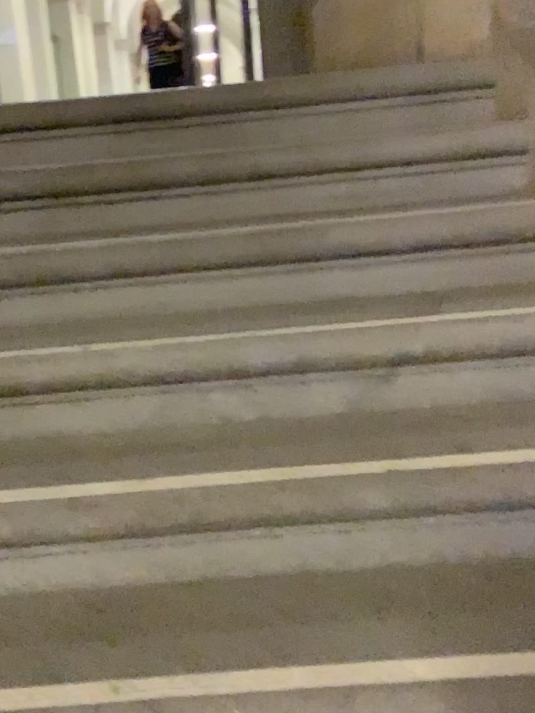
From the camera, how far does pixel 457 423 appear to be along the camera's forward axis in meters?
1.74

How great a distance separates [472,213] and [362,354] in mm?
548

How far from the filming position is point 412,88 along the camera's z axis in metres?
2.65

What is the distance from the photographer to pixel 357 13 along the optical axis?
2889mm

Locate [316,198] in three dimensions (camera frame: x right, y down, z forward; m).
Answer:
(0.11, -0.34, 2.33)

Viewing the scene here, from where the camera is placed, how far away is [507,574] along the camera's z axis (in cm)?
151

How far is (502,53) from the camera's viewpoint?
2.45m

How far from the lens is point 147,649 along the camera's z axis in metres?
1.36

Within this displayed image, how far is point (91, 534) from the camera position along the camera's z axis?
154 centimetres

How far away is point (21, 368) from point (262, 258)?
0.57 m

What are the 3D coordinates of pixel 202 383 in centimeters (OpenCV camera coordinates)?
(-11, 5, 182)

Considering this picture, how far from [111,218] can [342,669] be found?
4.22 ft

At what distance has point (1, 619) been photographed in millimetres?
1464

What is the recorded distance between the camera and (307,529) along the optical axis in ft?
5.04

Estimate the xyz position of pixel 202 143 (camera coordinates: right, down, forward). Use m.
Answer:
(-0.15, -0.49, 2.47)
